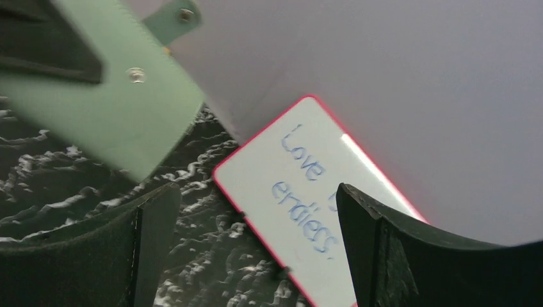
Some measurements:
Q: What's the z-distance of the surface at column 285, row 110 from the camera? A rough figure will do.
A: 65 centimetres
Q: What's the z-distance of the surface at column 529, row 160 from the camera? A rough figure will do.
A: 49 centimetres
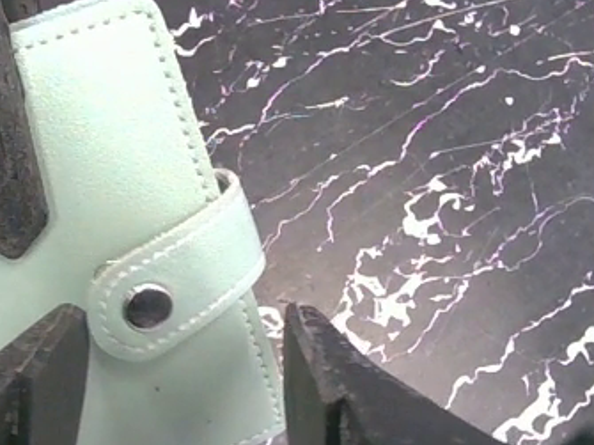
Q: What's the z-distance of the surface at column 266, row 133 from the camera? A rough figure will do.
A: 48 centimetres
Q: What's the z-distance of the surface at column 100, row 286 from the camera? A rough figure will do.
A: 15 centimetres
